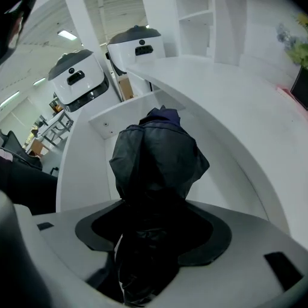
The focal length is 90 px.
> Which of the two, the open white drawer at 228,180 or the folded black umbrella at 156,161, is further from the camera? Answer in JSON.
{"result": "open white drawer"}
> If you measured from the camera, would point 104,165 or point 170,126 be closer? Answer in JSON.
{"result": "point 170,126"}
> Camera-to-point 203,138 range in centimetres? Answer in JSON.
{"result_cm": 21}
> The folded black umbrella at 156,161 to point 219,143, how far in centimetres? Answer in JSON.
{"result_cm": 20}
